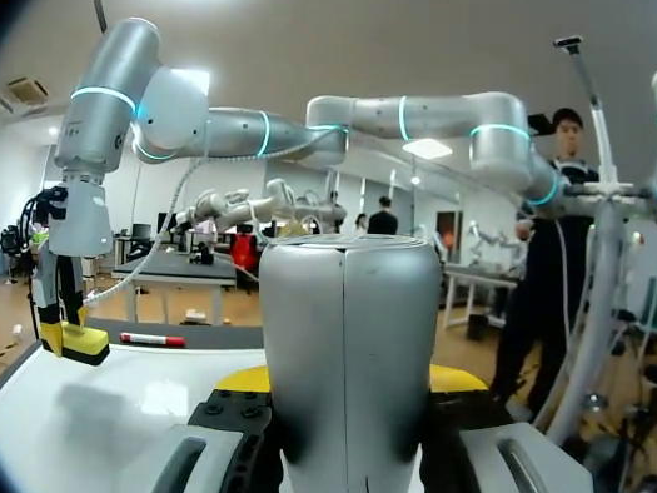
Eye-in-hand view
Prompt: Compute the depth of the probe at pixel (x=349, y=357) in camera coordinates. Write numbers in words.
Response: sixty millimetres

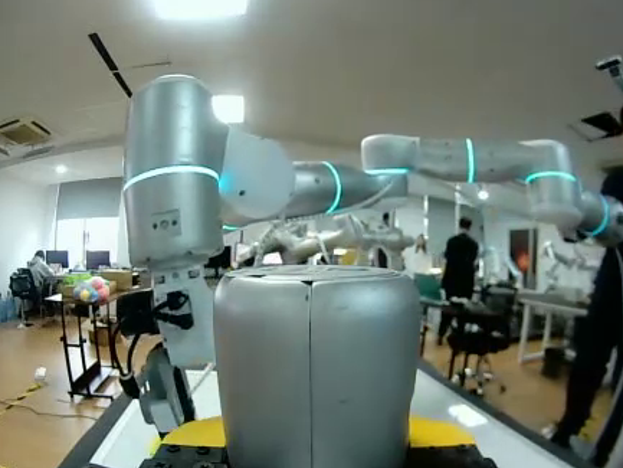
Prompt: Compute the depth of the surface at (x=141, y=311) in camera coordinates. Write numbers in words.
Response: two hundred forty-four millimetres

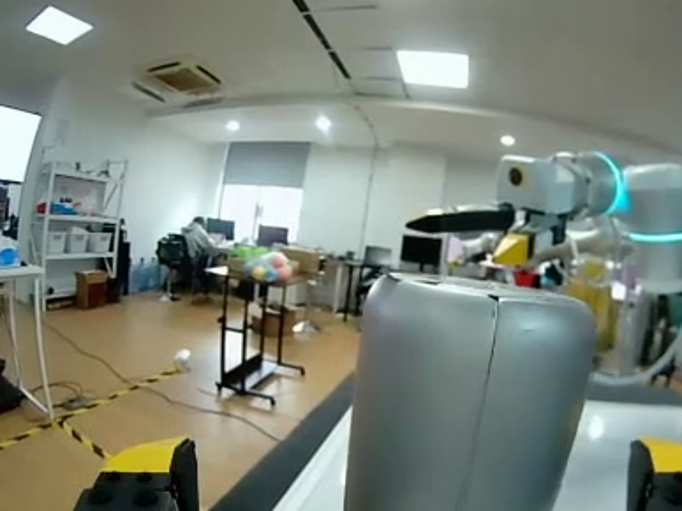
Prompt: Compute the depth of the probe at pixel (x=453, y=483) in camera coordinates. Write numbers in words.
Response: fifty millimetres

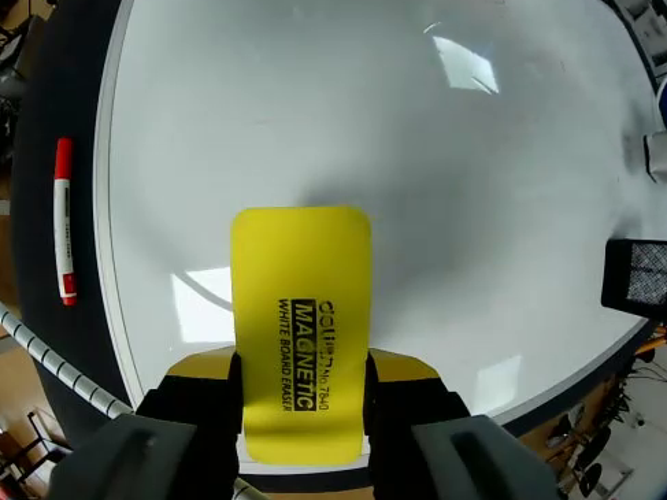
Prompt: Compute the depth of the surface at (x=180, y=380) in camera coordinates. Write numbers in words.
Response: seventy-two millimetres

